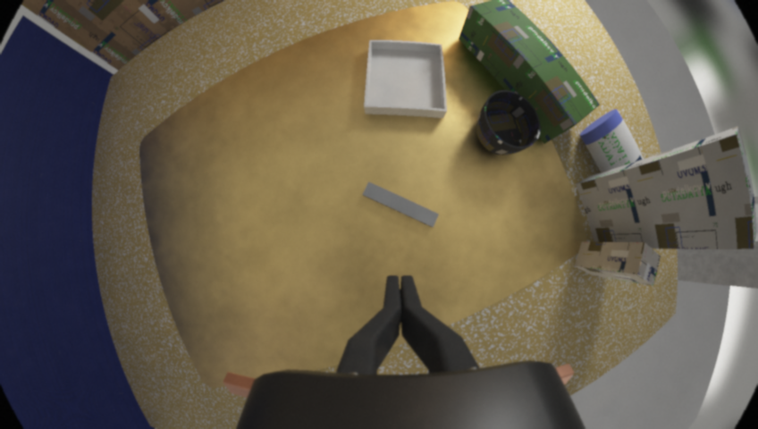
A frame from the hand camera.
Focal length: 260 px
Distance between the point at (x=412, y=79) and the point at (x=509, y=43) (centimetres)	12.5
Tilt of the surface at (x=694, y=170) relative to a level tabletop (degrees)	90
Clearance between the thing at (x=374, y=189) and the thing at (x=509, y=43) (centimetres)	17.2
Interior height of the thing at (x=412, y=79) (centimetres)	1.5
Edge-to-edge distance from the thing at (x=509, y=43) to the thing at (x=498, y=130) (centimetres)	1.6
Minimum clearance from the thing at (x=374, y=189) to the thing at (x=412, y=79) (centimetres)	8.1
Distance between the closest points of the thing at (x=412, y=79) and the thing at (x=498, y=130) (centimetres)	3.6
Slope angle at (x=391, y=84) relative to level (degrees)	0
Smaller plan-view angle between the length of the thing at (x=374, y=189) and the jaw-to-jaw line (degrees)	24
